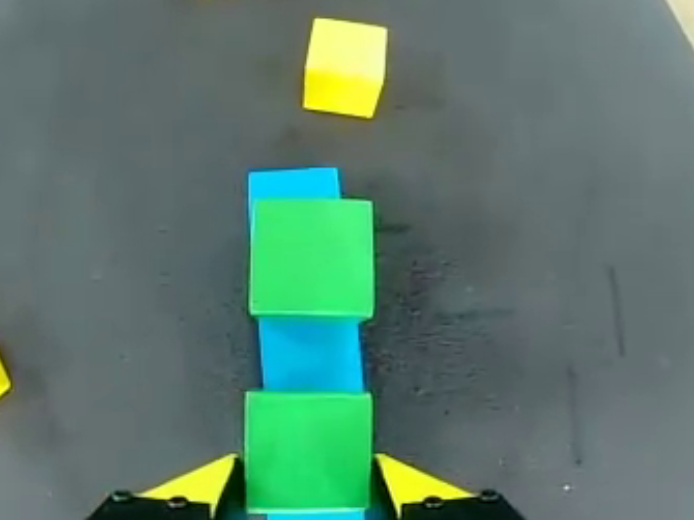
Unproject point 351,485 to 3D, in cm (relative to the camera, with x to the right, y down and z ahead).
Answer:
(0.1, 5.2, 9.2)

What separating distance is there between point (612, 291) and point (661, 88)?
0.540 ft

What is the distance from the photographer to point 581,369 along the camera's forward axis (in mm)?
168

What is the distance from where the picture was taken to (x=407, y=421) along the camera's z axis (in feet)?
0.510

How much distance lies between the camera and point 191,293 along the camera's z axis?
15.9cm

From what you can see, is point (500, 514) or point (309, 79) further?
point (309, 79)

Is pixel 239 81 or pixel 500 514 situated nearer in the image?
pixel 500 514

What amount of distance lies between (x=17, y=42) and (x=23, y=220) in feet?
0.416

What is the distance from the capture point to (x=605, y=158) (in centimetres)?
19.7

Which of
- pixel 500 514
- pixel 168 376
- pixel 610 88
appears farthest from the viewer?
pixel 610 88

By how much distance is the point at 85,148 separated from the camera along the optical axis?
169mm

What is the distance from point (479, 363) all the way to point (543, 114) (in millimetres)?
129

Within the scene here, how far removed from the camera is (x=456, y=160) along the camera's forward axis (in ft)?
0.606

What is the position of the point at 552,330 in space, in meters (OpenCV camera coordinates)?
(0.088, 0.028, 0.171)

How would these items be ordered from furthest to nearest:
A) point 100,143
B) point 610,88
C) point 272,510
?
1. point 610,88
2. point 100,143
3. point 272,510

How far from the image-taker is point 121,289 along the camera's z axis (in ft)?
0.511

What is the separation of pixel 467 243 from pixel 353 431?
4.08 inches

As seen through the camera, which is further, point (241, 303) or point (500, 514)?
point (241, 303)

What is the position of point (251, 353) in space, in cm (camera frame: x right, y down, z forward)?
(-3.5, 3.4, 15.6)

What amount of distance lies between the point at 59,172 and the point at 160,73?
6.6 centimetres

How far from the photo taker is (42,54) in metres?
0.180

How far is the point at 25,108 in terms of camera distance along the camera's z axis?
0.561 feet

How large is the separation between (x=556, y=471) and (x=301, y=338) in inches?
4.96
